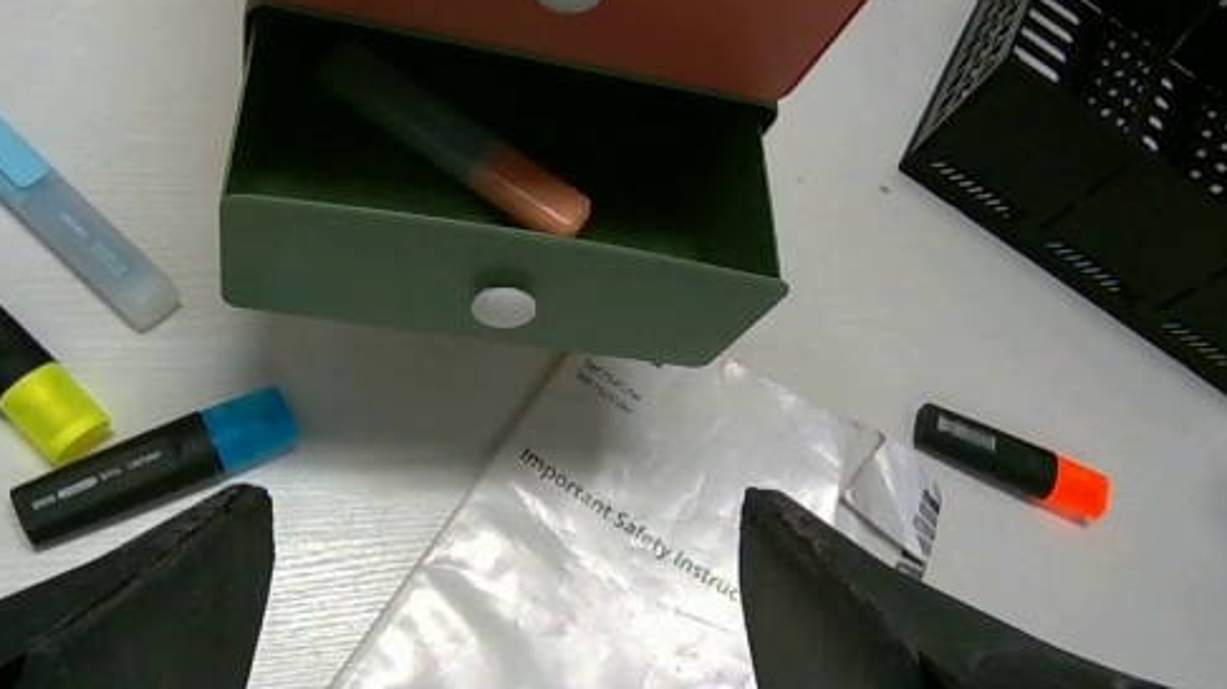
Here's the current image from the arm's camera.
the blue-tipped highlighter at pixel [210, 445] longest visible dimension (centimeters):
10.5
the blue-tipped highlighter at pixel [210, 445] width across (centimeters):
2.6
